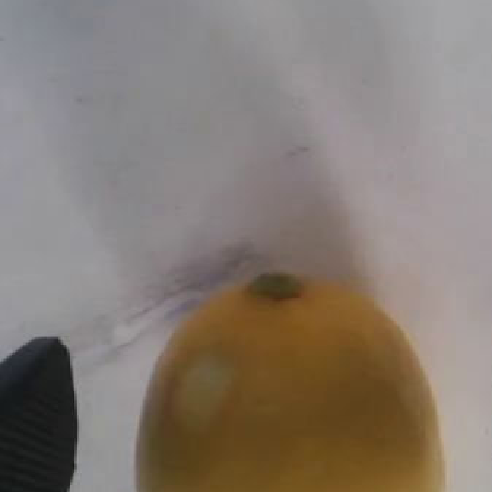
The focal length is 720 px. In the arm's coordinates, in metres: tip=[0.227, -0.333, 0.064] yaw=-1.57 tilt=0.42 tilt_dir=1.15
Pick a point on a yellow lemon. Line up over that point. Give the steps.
Yellow lemon: at (289, 432)
Going straight down, the gripper lands at: (287, 387)
Gap right in the image ≈ 0.005 m
Gap up in the image ≈ -0.001 m
Image right, in the arm's axes = (cos(yaw), sin(yaw)) = (cos(-1.57), sin(-1.57)) = (0.001, -1.000)
Image up, in the arm's axes = (-sin(yaw), cos(yaw)) = (1.000, 0.001)
Move = gap right × image right + gap up × image up = 0.005 × (0.001, -1.000) + (-0.001) × (1.000, 0.001) = (-0.001, -0.005) m
New position = tip + move = (0.227, -0.333) + (-0.001, -0.005) = (0.226, -0.338) m
Distance to move = √((-0.001)² + (-0.005)²) = 0.005 m
Already lined up (within 0.02 m)? 0.005 < 0.02, so yes
